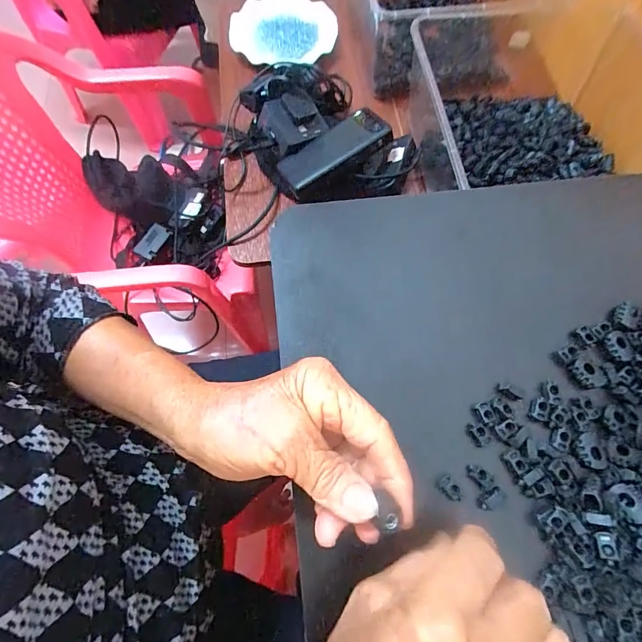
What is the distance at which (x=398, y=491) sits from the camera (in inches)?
7.32

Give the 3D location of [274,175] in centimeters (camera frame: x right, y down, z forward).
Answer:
(-7.1, -22.1, 57.3)

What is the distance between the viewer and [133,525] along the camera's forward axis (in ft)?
0.85

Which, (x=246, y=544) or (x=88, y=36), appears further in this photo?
(x=88, y=36)

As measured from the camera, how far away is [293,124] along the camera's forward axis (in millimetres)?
542

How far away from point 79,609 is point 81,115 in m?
1.62

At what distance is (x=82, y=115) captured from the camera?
52.92 inches

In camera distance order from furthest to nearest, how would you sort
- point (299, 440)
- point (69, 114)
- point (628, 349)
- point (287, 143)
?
point (69, 114) → point (287, 143) → point (628, 349) → point (299, 440)

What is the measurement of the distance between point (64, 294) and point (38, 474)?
5.20 inches

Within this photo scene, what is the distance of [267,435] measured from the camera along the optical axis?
0.18 meters

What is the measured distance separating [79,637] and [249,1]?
930 millimetres

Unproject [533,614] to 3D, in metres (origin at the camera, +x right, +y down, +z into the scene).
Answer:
(0.090, 0.125, 0.167)

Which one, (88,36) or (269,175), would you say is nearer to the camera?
(269,175)

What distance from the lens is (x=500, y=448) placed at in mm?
254

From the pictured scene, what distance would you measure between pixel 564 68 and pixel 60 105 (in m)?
1.29

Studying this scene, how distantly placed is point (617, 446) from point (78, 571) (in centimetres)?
32.5

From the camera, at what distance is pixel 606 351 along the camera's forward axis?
270 millimetres

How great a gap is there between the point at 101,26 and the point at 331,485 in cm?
130.5

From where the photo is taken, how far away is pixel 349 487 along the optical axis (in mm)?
189

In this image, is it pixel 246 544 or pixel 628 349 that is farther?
pixel 246 544

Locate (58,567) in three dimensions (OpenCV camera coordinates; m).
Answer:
(-0.134, 0.126, 0.196)

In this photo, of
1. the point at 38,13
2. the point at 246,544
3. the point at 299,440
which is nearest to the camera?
the point at 299,440

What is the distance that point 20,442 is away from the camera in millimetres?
197
